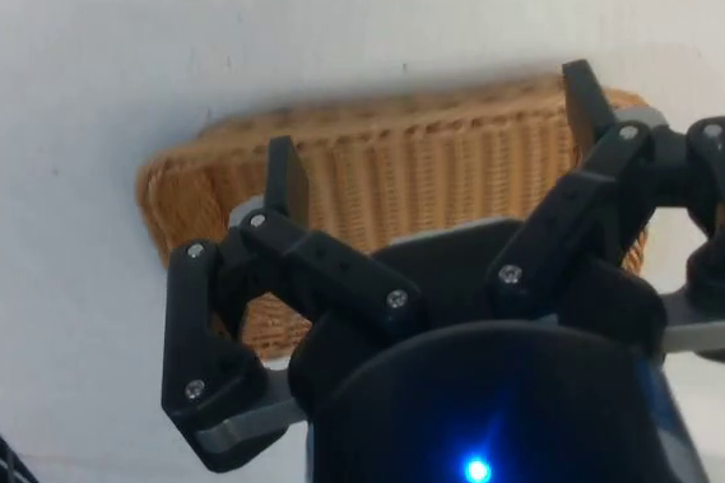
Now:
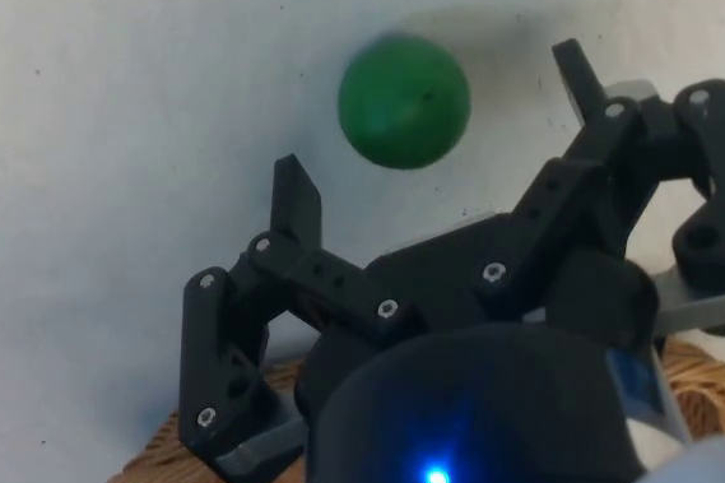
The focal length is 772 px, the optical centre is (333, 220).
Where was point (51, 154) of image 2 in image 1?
out of view
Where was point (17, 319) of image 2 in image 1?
[90, 20]
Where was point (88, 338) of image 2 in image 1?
[142, 55]
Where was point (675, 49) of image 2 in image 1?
out of view
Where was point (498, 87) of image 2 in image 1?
out of view
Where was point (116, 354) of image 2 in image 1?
[159, 79]
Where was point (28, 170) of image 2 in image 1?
out of view
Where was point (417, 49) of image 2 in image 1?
out of view
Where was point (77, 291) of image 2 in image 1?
out of view
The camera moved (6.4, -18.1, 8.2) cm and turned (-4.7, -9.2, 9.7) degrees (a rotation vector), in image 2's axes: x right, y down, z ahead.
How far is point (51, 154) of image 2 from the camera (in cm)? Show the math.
Match in image 1: out of view, so can't triangulate
Depth by eye ≈ 30.3 cm
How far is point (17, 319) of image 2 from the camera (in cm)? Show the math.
Match in image 1: (90, 20)
Lens distortion: small
Without the rotation = (90, 20) rotated by (4.7, 9.2, -9.7) degrees = (182, -6)
Shift in y = -6 - 319 = -325 px
Pixels from centre = -6 - 220 = -226 px
Depth = (focal length · move down - pixels from centre · move ahead) / shift = (772 · (-18.1) - (-226) · 8.2) / (-325) = (-13973.2 - (-1853.2)) / (-325) = -12120 / (-325) = 37.3 cm
